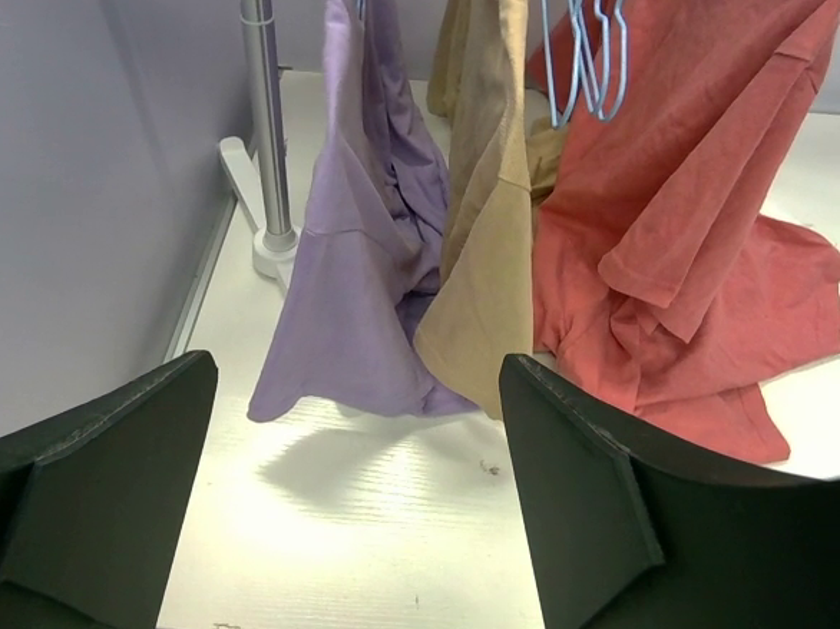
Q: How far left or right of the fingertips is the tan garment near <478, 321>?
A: Something like 7.0 centimeters right.
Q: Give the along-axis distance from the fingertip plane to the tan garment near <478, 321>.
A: The tan garment near <478, 321> is 13.6 centimeters ahead.
